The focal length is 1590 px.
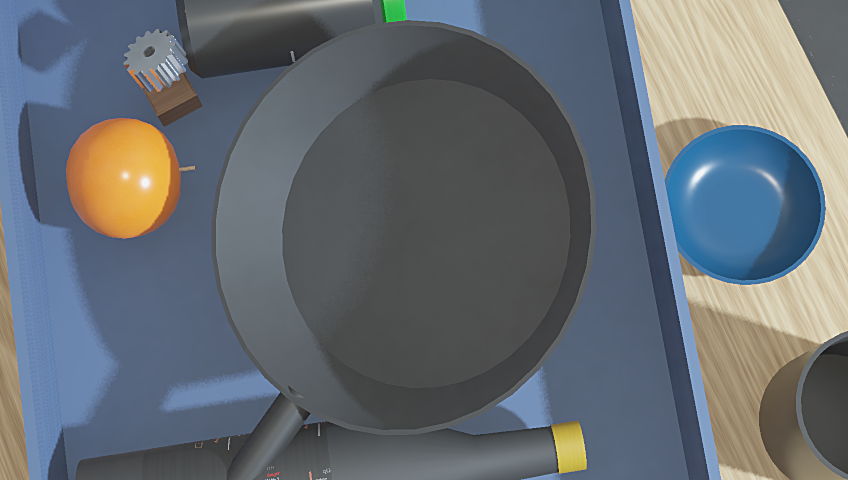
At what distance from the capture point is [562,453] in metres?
0.950

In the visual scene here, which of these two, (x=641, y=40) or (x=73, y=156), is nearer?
(x=73, y=156)

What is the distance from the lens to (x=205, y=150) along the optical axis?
1.042 meters

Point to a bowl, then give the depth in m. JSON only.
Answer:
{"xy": [745, 204], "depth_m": 1.032}

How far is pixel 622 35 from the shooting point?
99.3cm

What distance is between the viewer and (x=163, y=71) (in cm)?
98.2

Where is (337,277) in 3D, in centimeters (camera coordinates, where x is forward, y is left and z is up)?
(96.8, 5.3, -2.3)

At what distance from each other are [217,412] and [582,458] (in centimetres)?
23.4

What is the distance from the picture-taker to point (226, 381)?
1.012 meters

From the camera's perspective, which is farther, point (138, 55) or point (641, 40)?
point (641, 40)

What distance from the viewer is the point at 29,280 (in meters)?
0.978

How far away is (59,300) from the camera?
3.357ft

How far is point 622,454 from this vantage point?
39.44 inches

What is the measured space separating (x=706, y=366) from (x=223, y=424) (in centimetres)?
31.0

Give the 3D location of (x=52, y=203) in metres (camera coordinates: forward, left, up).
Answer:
(1.036, 0.243, 0.024)

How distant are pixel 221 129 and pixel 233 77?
0.036 m

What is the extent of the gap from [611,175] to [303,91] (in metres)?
0.216

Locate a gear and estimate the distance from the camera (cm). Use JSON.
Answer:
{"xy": [155, 60], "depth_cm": 97.9}

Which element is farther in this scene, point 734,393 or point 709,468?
point 734,393
